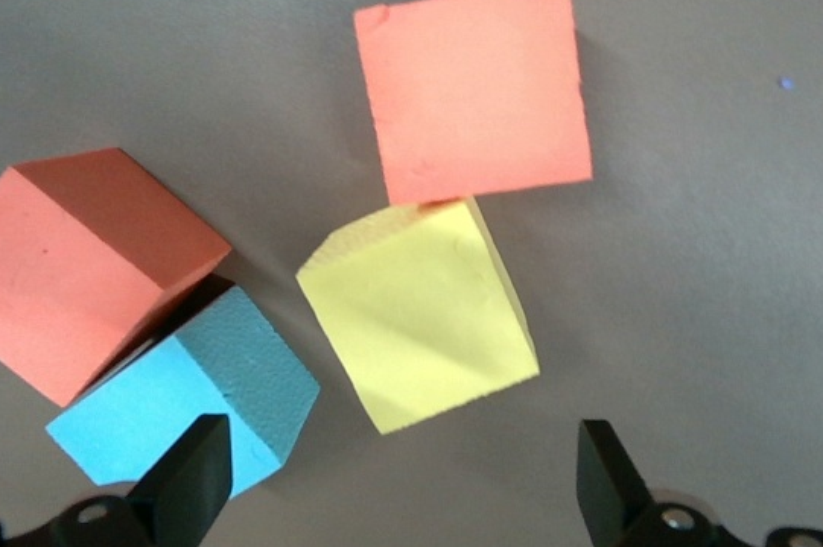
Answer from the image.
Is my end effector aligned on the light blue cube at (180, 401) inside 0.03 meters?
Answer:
no
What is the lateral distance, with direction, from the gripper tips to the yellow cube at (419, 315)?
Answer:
Roughly 0.003 meters right for the yellow cube at (419, 315).
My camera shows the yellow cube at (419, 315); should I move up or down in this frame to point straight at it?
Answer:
Direction: up.
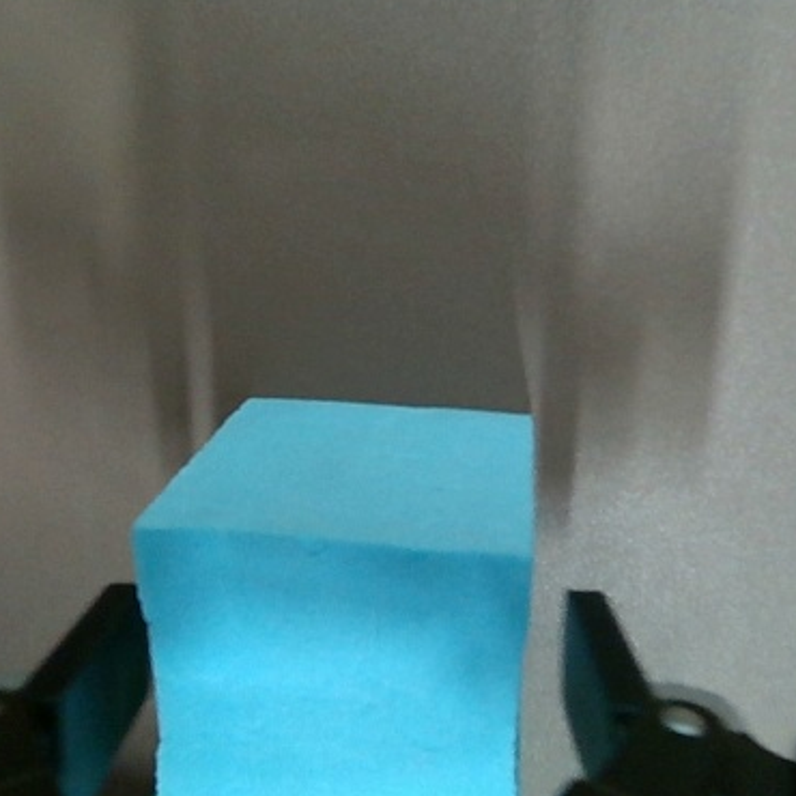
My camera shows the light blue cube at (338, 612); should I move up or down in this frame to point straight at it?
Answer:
Direction: up.
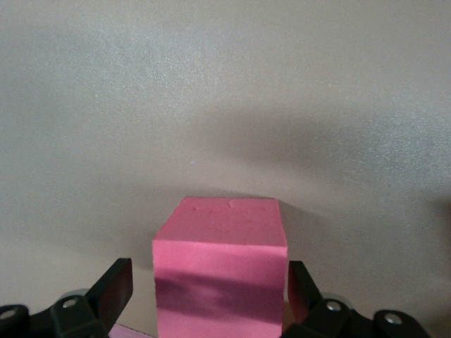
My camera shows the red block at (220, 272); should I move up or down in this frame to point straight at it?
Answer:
Direction: up.
